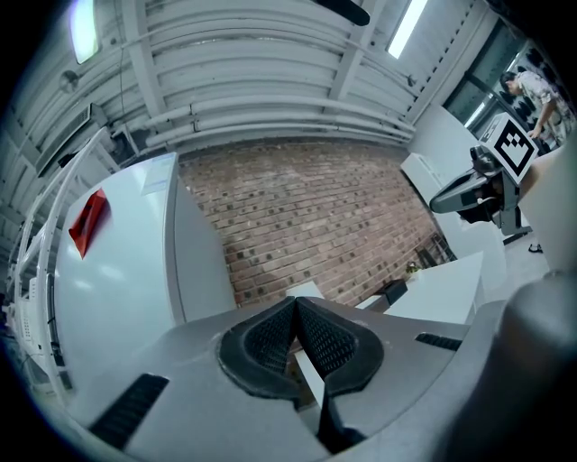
Input: Not the pixel distance, the real one: how far is the point at (188, 268) from the point at (268, 234)?
Output: 0.606m
Input: Checking: how far is the point at (407, 212) from the point at (299, 253)?
Output: 1.279m
Input: Next: depth of the point at (407, 212) minus depth of the point at (299, 253).
Output: 0.353m
Input: By how much does the camera's distance to the point at (325, 133) exceed its distance to the point at (188, 268)?
Output: 1.209m
Input: How long would a straight line from the point at (351, 175) to the point at (325, 133) be?
Output: 0.724m
Input: I'd like the distance from the camera to the point at (268, 234).
Output: 0.850m
